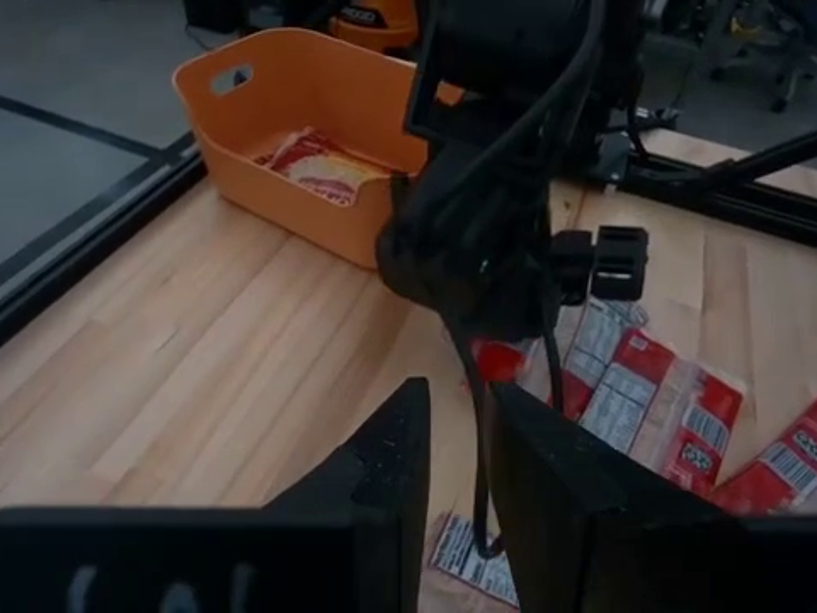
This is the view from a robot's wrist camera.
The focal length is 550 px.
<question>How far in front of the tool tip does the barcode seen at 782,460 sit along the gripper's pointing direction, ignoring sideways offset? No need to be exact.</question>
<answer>25 centimetres</answer>
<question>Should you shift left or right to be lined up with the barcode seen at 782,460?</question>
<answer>right</answer>
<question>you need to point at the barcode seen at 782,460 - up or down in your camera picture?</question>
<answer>down</answer>
